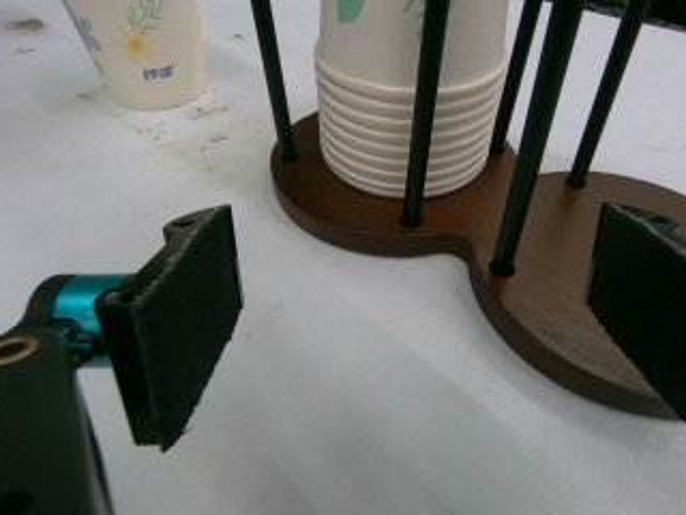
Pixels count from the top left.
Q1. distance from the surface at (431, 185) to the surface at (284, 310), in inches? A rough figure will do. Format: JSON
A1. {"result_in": 3}

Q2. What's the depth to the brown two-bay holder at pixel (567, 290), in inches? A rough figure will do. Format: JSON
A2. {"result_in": 6}

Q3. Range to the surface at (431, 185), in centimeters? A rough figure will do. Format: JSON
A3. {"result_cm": 18}

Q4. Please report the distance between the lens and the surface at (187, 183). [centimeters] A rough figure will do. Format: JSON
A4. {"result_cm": 21}

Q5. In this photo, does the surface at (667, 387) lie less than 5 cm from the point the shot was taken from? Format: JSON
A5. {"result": false}

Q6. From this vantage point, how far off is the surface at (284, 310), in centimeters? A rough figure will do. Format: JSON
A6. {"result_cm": 16}

